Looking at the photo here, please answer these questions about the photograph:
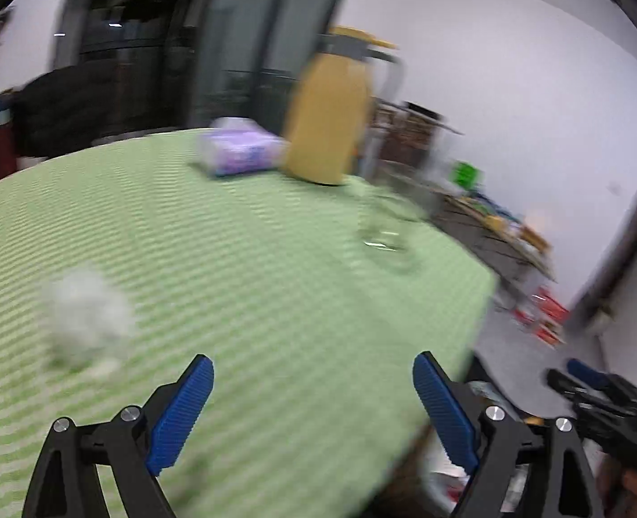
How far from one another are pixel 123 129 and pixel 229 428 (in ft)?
12.337

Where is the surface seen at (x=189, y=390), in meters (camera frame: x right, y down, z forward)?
(-0.046, 0.046, 0.082)

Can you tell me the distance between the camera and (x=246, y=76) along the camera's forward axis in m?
1.870

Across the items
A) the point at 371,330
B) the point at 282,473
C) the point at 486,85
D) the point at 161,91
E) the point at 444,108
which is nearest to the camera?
the point at 282,473

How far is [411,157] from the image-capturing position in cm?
198.4

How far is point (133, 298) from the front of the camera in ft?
0.636

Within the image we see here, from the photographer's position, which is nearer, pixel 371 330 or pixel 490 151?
pixel 371 330

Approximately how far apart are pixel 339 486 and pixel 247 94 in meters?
2.513

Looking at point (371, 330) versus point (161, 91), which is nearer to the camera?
point (371, 330)

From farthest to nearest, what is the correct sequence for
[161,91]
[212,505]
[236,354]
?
[161,91] > [236,354] > [212,505]

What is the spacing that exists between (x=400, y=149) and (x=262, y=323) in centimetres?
215.0

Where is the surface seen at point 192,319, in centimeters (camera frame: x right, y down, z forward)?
(-9.9, 4.6, 19.8)

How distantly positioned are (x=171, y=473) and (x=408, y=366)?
0.201 m

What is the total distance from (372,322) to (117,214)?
33.0 centimetres

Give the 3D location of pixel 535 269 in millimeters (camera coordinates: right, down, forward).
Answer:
(1742, 40, 1706)

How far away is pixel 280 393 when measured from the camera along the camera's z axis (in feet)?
0.559

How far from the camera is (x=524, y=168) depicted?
1650 mm

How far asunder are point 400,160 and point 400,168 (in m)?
1.925

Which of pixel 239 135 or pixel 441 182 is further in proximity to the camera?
pixel 441 182

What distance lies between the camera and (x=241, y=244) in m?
0.294

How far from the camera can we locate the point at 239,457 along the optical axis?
0.413 ft

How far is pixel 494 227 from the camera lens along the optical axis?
1.595 m

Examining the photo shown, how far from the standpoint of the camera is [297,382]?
18.1 cm
